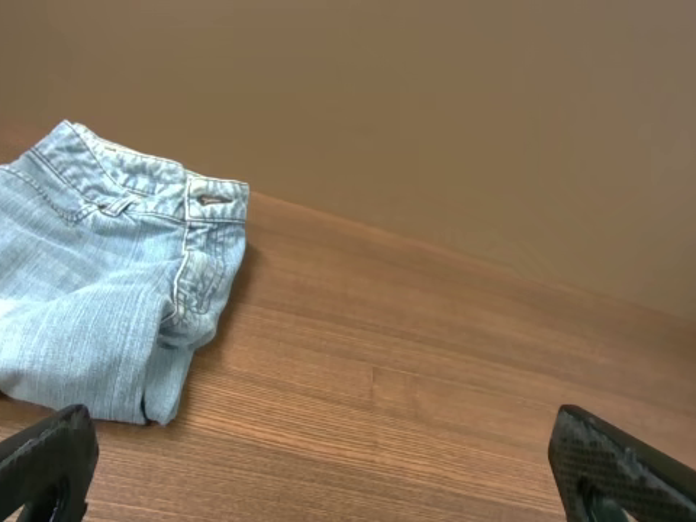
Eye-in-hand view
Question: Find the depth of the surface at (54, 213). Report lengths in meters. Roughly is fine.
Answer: Roughly 0.35 meters.

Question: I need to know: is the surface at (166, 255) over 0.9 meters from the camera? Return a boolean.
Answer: False

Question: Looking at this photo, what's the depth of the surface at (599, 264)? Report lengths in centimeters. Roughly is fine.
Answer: 67 centimeters.

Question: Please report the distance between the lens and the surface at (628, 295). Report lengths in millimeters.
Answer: Maybe 698 millimeters.

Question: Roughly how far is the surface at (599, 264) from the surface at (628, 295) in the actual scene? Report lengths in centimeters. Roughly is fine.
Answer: Around 8 centimeters.

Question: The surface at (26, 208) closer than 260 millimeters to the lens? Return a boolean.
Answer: False

